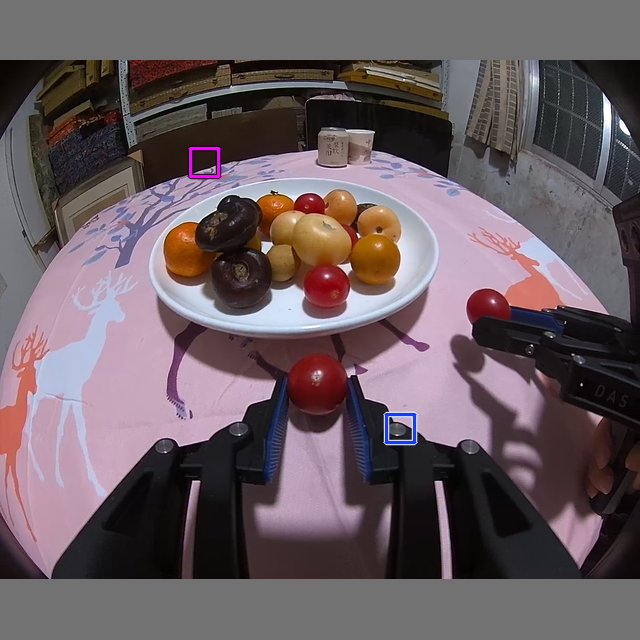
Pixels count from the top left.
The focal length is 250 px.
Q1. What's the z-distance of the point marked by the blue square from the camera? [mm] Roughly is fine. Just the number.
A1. 77

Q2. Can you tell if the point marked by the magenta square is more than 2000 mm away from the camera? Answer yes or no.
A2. No

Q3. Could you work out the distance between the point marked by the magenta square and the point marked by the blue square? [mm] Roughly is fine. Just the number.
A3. 1366

